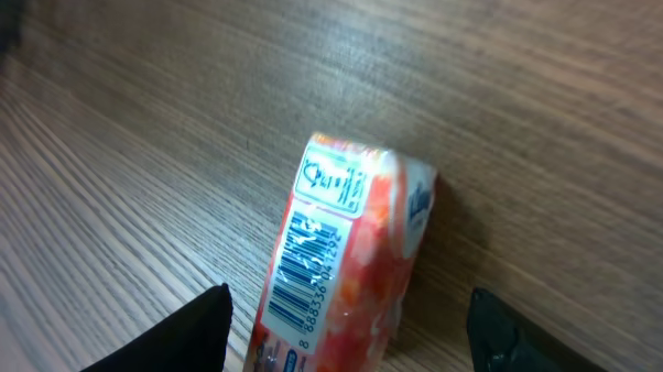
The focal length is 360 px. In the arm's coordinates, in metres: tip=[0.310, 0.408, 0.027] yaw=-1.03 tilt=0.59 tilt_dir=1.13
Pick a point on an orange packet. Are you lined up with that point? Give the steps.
Orange packet: at (344, 234)
Where the gripper would land: (348, 303)
Error right in the picture ≈ 0.006 m
Error up in the picture ≈ 0.021 m
Picture right, in the arm's axes = (cos(yaw), sin(yaw)) = (cos(-1.03), sin(-1.03)) = (0.515, -0.857)
Picture up, in the arm's axes = (-sin(yaw), cos(yaw)) = (0.857, 0.515)
Move = error right · picture right + error up · picture up = 0.006 · (0.515, -0.857) + 0.021 · (0.857, 0.515) = (0.021, 0.006) m
New position = tip + move = (0.310, 0.408) + (0.021, 0.006) = (0.331, 0.414) m
Length of the move = √(0.021² + 0.006²) = 0.022 m
Lined up (within 0.02 m)? 0.022 ≥ 0.02, so no
